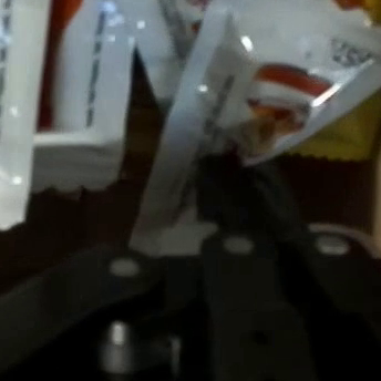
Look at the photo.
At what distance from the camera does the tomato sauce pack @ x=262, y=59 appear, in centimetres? 14.5cm
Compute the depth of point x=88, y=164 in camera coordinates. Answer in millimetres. 141mm
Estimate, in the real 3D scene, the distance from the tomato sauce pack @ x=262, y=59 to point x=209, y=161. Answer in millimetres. 28mm
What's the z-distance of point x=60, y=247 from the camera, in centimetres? 25.7cm
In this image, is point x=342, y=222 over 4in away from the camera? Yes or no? yes
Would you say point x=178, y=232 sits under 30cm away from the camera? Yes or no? yes
